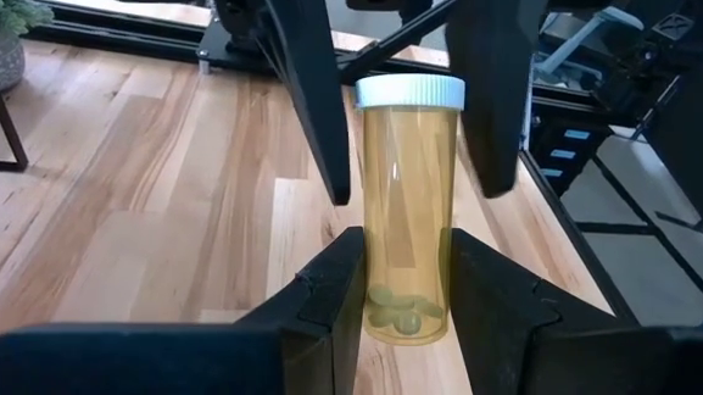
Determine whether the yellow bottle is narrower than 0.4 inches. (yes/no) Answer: No
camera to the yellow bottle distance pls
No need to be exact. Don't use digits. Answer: Four inches
